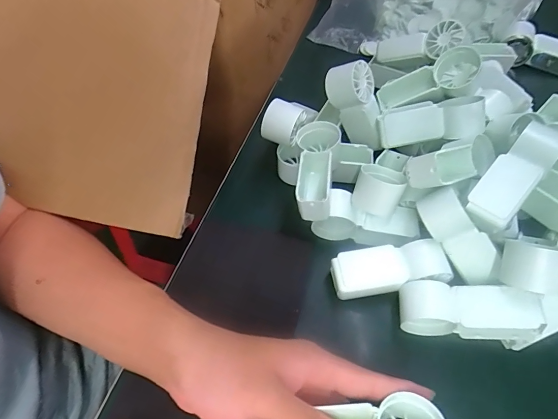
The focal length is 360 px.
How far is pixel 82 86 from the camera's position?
33.5 cm

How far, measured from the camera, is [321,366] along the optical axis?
22.5 cm

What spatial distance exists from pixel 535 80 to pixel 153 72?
1.603 ft

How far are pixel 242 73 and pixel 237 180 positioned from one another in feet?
0.41

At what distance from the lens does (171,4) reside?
0.965ft

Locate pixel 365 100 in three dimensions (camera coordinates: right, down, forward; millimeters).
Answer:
(84, -107, 356)

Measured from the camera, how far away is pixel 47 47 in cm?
33.2

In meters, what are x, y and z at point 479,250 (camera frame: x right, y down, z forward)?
(0.159, 0.033, 0.288)

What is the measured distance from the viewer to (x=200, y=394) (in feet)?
0.69

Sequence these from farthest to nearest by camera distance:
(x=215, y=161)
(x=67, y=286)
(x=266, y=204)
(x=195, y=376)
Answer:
(x=215, y=161), (x=266, y=204), (x=67, y=286), (x=195, y=376)

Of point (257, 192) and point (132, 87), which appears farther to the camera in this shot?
point (257, 192)

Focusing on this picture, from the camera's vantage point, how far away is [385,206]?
0.999 feet

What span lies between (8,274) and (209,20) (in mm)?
261

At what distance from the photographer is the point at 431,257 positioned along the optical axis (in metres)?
0.30

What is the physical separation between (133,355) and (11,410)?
0.13 meters

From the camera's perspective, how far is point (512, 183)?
0.918 ft

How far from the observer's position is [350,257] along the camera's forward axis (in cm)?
31.0

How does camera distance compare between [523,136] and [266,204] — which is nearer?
[523,136]

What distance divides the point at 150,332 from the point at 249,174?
0.622ft

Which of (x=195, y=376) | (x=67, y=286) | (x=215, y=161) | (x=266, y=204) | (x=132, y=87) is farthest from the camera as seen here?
(x=215, y=161)

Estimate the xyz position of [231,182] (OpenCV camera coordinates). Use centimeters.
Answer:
(-4.8, -2.7, 37.3)

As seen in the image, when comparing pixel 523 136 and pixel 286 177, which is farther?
pixel 286 177

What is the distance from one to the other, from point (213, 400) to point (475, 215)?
0.747ft
